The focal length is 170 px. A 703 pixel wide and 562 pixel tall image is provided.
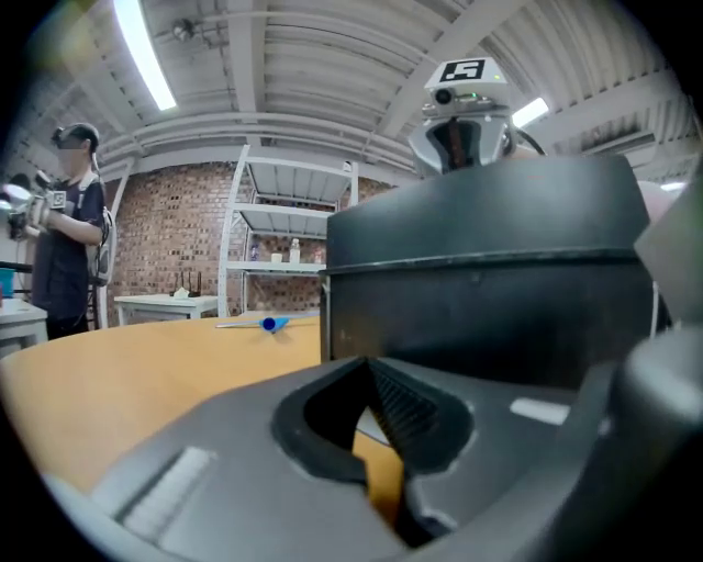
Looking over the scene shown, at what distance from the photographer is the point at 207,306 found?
91.2cm

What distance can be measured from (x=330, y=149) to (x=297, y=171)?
1007 millimetres

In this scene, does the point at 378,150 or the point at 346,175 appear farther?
the point at 378,150

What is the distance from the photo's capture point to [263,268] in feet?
3.299

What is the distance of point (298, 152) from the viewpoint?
1.699 m

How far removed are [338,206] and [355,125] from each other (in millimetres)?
1125

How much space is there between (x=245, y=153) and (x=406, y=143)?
6.590ft

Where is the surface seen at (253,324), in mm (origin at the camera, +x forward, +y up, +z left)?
(450, -138, 317)

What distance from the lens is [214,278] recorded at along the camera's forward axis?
1.350m

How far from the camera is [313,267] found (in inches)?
44.23

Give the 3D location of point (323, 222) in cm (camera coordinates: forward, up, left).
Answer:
(136.4, 49.3, 28.5)

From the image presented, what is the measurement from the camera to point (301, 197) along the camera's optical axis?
163.1cm

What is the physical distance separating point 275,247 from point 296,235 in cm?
24.9

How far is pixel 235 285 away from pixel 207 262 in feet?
1.299

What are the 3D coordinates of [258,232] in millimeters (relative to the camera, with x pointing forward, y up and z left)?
(1468, 470, 970)

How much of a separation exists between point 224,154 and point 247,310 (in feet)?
6.007

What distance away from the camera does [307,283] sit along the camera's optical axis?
5.424 feet

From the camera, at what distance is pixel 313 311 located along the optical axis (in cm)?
164.2

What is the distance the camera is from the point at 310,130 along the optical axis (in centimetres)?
149.6
